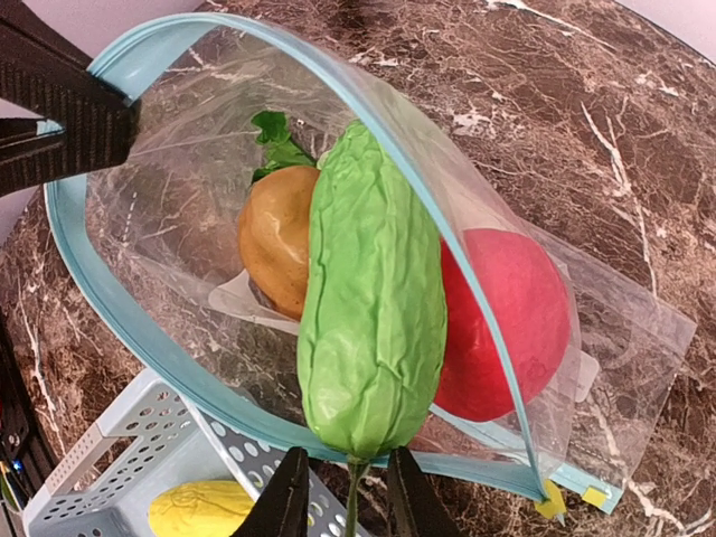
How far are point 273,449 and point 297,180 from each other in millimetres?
142

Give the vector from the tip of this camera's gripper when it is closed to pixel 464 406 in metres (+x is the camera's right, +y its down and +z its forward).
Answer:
(0.043, -0.002, 0.037)

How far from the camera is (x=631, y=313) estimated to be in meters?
0.19

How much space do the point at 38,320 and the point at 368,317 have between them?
0.40 m

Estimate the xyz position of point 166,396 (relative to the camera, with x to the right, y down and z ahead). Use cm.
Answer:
(-9.5, 6.6, 17.8)

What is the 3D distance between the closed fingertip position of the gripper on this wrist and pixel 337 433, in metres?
0.01

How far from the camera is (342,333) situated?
0.303 ft

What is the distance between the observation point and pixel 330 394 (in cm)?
8.9

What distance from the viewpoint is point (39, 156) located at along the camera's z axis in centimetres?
6.3

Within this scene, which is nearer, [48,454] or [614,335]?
[614,335]

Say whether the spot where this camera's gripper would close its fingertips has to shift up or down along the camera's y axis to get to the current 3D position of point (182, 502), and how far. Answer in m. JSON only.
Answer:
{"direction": "down", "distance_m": 0.085}

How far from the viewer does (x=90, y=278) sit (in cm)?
8.9

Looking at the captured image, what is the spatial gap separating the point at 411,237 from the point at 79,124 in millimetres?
84

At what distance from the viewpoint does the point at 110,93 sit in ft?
0.21

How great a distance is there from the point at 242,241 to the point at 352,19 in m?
0.28

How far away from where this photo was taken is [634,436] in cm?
17.3

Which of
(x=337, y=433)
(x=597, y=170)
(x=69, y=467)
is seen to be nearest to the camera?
(x=337, y=433)

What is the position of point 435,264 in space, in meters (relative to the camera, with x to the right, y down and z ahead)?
(0.024, -0.001, 0.103)

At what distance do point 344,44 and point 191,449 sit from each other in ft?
1.16

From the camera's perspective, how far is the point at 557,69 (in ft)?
0.82

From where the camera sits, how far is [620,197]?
0.700 feet

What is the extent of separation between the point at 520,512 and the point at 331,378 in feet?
0.60

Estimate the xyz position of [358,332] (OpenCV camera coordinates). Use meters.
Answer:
(0.003, 0.015, 0.091)

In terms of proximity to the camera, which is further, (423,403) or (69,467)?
(69,467)

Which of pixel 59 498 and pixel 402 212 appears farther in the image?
pixel 59 498

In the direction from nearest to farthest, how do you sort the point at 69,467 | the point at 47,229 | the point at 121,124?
the point at 121,124 < the point at 69,467 < the point at 47,229

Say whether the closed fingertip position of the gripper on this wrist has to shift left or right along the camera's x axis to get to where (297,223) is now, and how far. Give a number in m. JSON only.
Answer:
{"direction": "left", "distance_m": 0.019}
